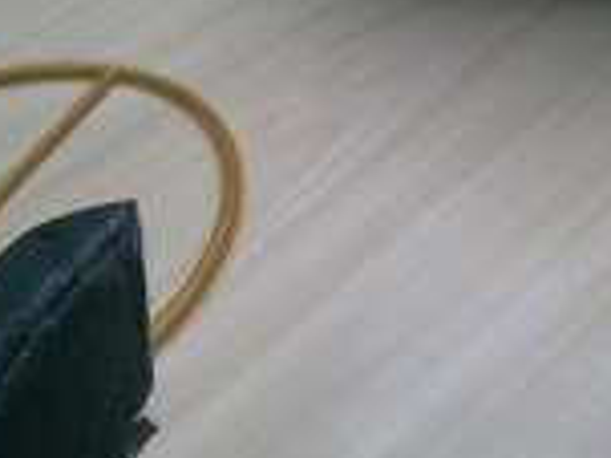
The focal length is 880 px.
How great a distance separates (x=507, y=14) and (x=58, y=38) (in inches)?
6.61

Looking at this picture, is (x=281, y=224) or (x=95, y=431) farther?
(x=281, y=224)

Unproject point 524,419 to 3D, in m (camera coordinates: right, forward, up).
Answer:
(0.048, 0.190, -0.042)

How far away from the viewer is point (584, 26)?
291 mm

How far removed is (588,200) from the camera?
23.3 centimetres

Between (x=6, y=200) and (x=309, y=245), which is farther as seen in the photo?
(x=6, y=200)

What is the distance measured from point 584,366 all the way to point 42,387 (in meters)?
0.147

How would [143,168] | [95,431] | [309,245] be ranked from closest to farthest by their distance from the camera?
[95,431] < [309,245] < [143,168]

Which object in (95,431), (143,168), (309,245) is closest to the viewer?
(95,431)

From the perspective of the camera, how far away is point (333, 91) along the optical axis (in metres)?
0.288

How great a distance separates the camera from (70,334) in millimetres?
83

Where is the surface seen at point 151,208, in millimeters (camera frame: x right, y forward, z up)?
(-43, 261, 6)

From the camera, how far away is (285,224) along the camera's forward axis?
0.247m

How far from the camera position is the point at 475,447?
0.615ft

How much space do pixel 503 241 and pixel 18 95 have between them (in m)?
0.182

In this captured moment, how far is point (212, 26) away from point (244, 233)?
11.3 cm

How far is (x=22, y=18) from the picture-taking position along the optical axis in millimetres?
355

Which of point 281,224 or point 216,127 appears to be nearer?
point 281,224

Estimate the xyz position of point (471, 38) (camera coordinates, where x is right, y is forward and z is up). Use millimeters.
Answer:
(58, 296, 66)

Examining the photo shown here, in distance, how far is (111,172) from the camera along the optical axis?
0.909 feet

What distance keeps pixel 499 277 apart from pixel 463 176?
1.59 inches

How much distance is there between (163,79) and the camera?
0.996ft

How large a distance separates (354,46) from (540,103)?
0.239ft
